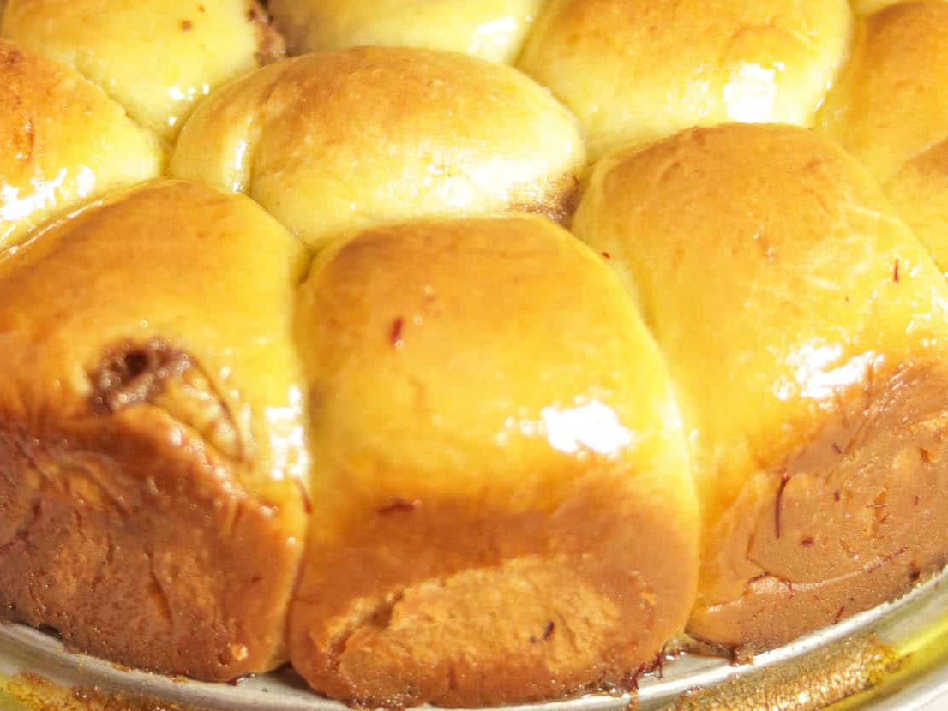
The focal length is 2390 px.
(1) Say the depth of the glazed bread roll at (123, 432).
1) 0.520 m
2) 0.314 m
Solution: 2
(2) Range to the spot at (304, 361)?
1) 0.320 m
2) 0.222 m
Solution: 1
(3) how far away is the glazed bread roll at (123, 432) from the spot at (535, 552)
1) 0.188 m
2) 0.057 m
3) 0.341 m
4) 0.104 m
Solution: 2
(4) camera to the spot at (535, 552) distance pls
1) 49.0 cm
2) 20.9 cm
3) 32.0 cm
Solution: 3
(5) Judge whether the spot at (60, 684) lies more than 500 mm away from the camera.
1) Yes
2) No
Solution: 2
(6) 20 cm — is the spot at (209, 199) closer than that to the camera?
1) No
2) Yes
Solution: 1
